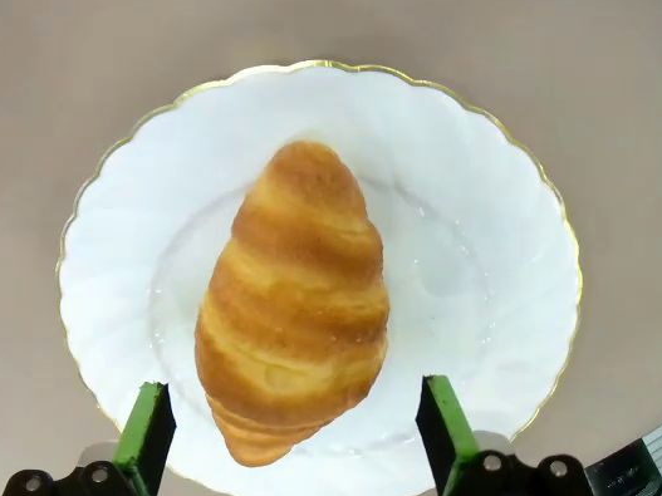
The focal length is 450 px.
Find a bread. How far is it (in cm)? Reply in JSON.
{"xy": [292, 303], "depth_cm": 13.4}
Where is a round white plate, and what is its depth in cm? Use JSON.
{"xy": [474, 259], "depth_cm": 15.8}
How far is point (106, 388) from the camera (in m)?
0.205
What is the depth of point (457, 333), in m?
0.177
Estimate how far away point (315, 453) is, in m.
0.220
